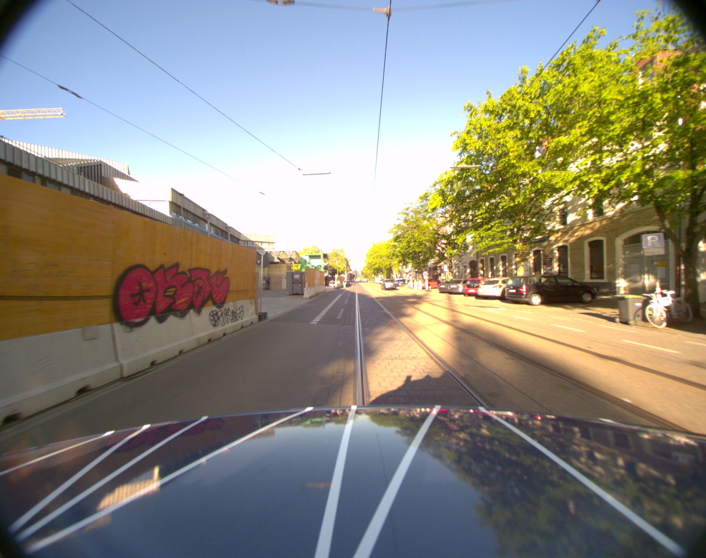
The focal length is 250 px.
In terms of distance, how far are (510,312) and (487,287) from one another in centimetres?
536

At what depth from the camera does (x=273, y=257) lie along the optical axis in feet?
194

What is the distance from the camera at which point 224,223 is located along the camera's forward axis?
58.2 m

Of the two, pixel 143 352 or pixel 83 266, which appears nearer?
pixel 83 266

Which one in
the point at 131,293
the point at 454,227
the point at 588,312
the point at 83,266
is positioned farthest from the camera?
the point at 454,227

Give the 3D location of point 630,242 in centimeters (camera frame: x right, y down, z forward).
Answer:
(1574, -222, 1416)

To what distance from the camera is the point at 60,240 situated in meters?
3.59

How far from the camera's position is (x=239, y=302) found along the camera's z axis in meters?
9.04

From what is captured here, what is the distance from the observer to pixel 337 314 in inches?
487

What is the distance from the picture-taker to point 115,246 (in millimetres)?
4412

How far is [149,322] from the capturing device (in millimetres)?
5121

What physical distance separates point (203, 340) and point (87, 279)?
3.22m

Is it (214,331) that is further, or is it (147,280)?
(214,331)

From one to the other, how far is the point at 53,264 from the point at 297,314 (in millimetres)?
10232

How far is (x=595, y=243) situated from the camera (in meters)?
15.7

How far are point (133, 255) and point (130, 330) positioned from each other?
143 cm

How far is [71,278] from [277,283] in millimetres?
39715

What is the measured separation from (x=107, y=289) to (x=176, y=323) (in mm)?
1862

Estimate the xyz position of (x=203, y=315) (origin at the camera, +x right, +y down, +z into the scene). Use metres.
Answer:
(-4.22, 0.95, 6.96)

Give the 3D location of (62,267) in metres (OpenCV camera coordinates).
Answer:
(-4.27, -0.21, 3.63)

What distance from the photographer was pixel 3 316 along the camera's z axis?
3058 mm

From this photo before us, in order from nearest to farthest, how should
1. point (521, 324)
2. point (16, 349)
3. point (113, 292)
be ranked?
point (16, 349) → point (113, 292) → point (521, 324)

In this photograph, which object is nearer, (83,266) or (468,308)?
(83,266)
